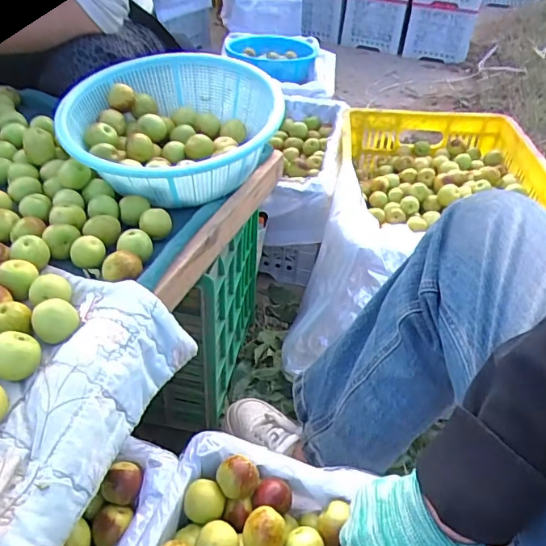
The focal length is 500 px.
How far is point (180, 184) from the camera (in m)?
0.580
